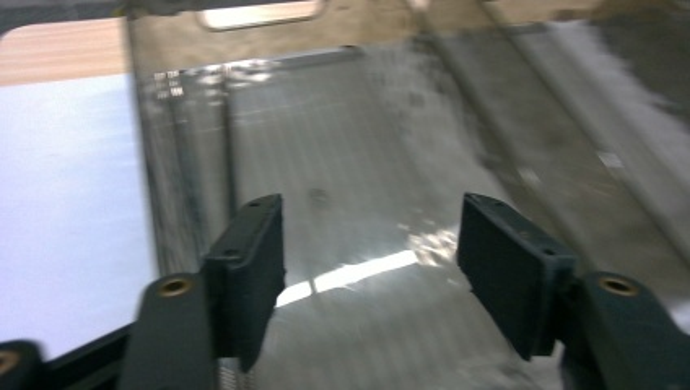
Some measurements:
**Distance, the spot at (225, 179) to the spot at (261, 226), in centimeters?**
Somewhere around 14.7 centimeters.

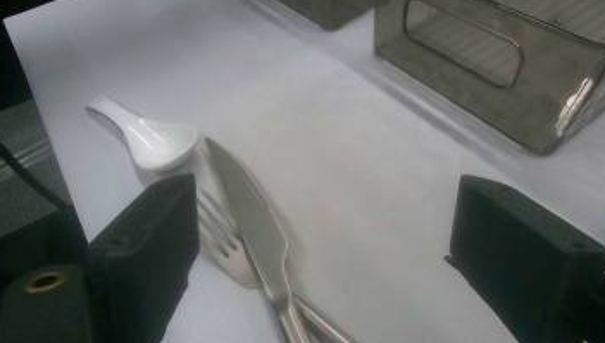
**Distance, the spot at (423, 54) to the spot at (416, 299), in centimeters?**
Somewhere around 16.2 centimeters.

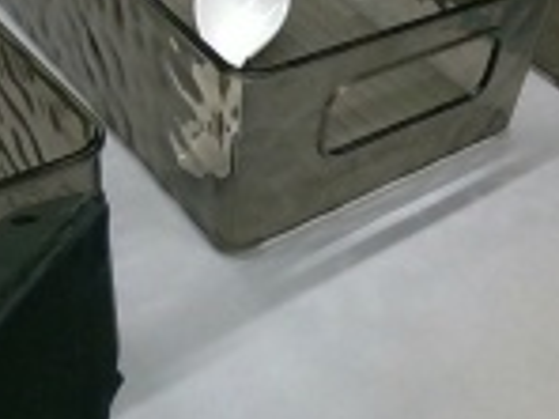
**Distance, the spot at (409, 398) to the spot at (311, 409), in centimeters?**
Somewhere around 3.0 centimeters.

